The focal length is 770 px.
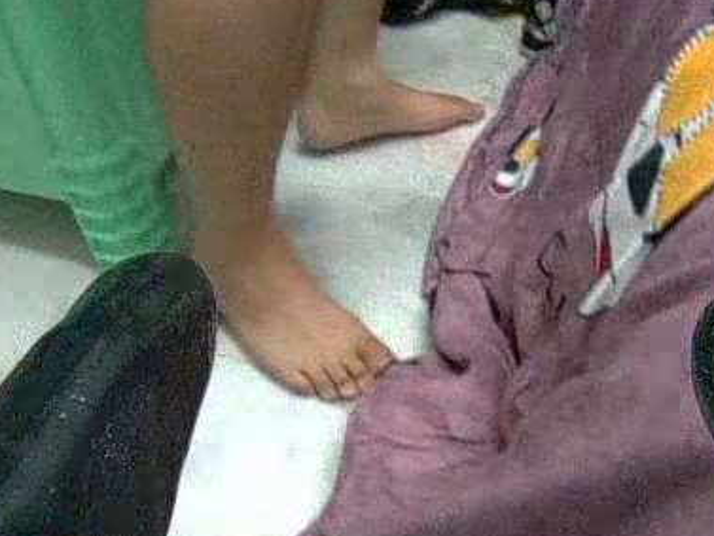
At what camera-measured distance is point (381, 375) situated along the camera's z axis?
0.671 metres

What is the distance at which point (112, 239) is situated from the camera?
0.791 metres

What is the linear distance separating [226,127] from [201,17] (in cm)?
9.4

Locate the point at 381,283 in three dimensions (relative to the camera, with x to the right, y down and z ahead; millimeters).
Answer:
(27, 16, 817)

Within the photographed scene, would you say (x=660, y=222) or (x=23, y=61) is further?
(x=23, y=61)

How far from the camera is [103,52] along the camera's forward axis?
684 millimetres

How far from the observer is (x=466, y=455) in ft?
1.882

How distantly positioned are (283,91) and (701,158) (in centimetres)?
31.2

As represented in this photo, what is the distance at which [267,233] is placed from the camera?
0.706 meters

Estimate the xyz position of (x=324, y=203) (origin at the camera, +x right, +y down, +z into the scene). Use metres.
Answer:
(-0.037, -0.075, 0.903)

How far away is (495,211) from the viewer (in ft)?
2.725

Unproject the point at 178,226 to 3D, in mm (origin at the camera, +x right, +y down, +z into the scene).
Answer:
(-194, -46, 858)

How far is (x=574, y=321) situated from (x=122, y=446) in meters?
0.365

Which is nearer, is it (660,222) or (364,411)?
(660,222)

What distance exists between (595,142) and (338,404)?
0.331m

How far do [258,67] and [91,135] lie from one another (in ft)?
0.804

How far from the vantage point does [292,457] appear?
2.257ft

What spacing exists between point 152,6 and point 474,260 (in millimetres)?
408

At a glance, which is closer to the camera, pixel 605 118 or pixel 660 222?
pixel 660 222

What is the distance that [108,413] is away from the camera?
69mm

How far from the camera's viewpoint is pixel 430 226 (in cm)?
87.1

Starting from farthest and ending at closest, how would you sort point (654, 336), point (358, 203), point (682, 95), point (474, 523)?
1. point (358, 203)
2. point (682, 95)
3. point (474, 523)
4. point (654, 336)

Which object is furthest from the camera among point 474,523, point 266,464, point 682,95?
point 266,464
